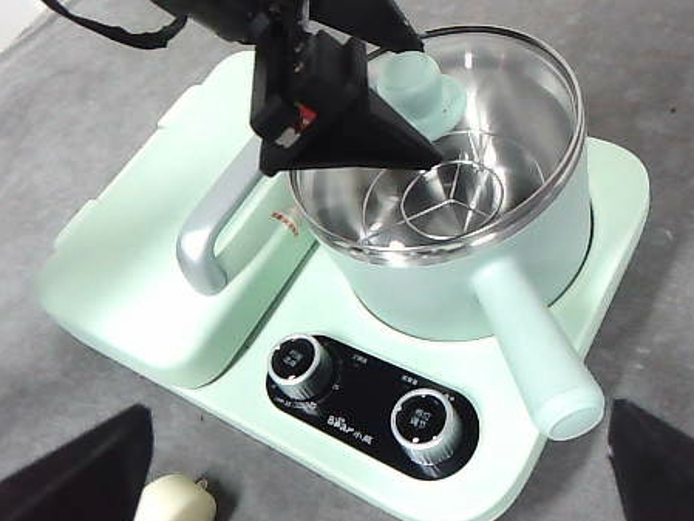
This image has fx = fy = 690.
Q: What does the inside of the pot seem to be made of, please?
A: Shiny metal, likely stainless steel
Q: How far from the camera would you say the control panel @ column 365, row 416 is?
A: about 37.9 centimetres
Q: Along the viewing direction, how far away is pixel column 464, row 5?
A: about 64.8 centimetres
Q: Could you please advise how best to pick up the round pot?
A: Grip its long side handle
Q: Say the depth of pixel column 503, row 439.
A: about 34.7 centimetres
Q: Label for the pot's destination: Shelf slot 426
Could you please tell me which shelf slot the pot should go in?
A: Shelf slot 426
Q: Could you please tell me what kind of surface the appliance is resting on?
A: It is resting on a plain grey surface.
